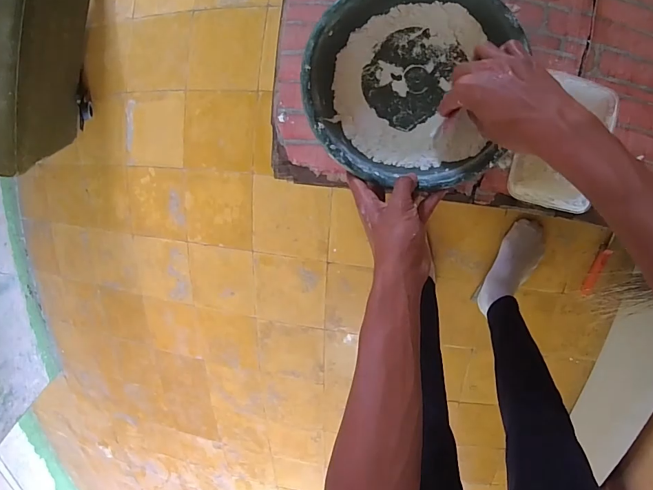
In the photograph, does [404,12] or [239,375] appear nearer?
[404,12]

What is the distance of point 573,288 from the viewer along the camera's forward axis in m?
0.94

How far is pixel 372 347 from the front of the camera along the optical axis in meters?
0.38

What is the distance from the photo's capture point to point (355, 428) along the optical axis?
13.68 inches

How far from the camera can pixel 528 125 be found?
30.7 cm

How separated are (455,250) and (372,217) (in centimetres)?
57.3

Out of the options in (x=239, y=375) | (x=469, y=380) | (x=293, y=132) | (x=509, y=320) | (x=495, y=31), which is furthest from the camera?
(x=239, y=375)

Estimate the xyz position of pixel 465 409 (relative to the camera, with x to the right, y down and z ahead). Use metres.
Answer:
(0.401, 0.494, 1.147)

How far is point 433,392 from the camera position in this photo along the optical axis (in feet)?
2.22

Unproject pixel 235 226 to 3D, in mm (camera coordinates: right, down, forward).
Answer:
(-236, -48, 1076)

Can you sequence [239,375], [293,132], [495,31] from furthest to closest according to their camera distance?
[239,375] > [293,132] > [495,31]

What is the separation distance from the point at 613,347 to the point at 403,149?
834 mm

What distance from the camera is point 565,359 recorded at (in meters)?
1.02

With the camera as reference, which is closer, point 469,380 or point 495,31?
point 495,31

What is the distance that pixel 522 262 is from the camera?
3.059 ft

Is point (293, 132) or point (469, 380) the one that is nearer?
point (293, 132)

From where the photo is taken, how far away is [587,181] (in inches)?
10.84

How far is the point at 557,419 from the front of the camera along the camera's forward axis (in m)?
0.57

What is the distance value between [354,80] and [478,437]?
1.14 m

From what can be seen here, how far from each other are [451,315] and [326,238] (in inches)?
14.86

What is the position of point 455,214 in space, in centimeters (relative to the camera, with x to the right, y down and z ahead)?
(28.6, -7.1, 91.8)

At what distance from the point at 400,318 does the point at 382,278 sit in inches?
1.67

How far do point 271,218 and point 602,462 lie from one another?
1077 mm
